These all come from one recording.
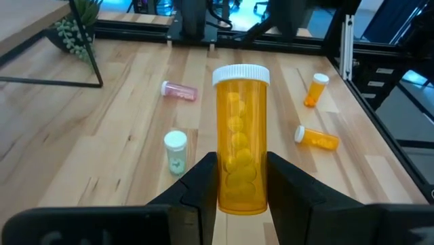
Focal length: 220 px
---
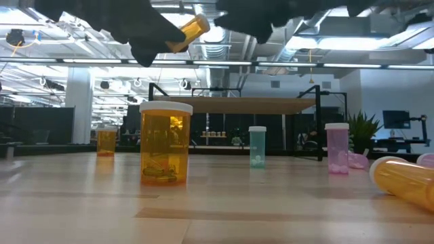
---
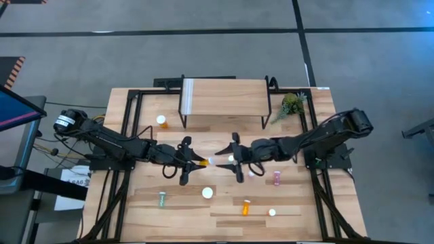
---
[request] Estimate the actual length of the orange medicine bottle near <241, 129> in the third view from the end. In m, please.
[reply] Estimated 0.062 m.
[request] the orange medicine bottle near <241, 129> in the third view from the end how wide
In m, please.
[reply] I'd put it at 0.022 m.
